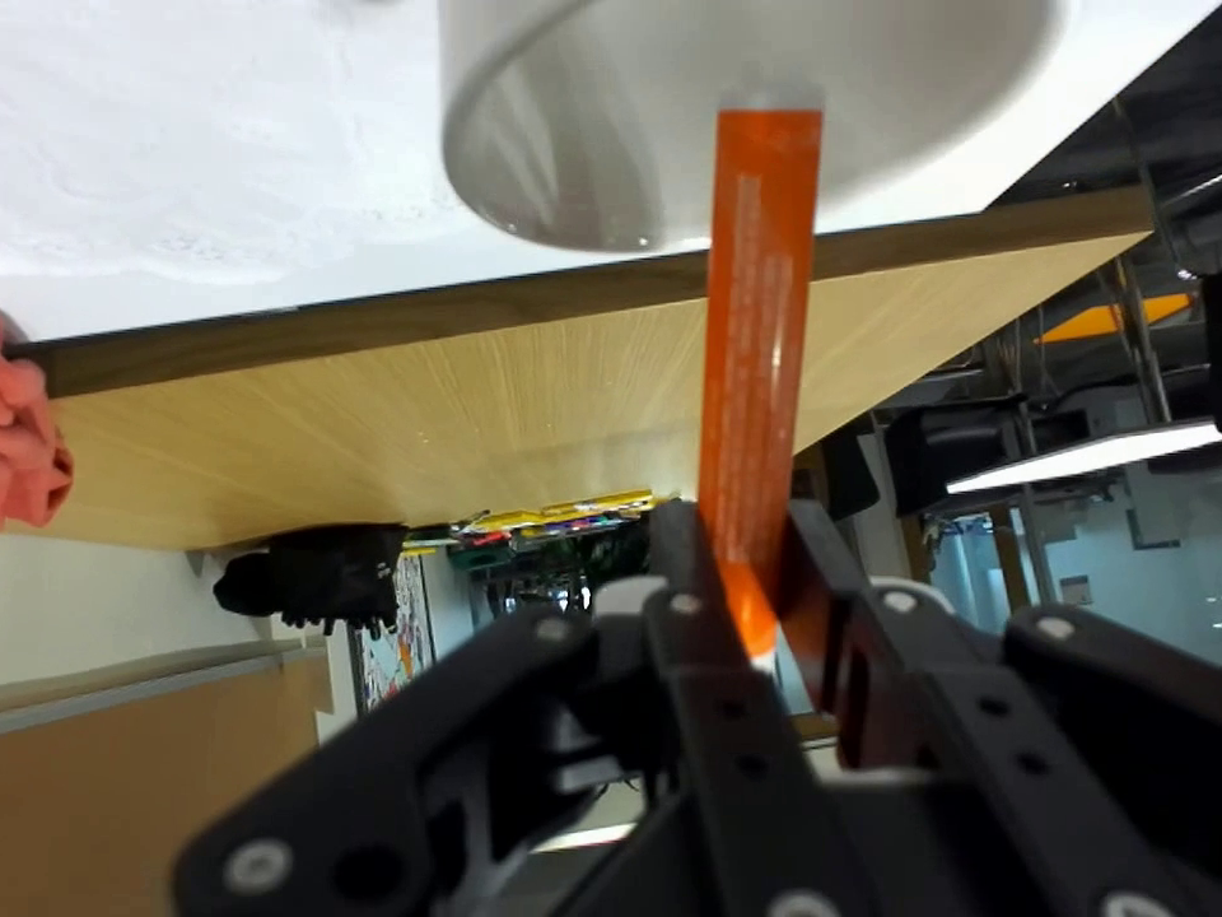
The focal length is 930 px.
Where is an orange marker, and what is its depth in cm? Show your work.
Position in the image: (764, 212)
Opposite edges: (703, 377), (800, 383)
Apparent span = sqrt((800 - 703)^2 + (383 - 377)^2) = 97 px
Physical span: about 1.5 cm
Depth = focal length * physical span / apparent span = 930 * 1.5 / 97 = 14.4 cm
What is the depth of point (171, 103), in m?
0.268
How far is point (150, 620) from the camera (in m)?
1.224
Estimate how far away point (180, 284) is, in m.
0.394
